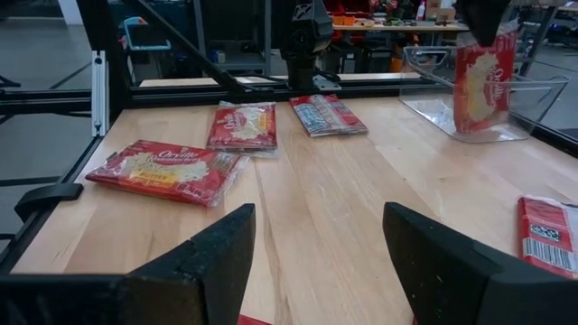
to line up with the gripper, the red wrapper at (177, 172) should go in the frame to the right.
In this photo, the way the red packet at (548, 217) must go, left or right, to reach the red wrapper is left.
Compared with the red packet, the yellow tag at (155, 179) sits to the left in the photo.
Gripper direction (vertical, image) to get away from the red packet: up.
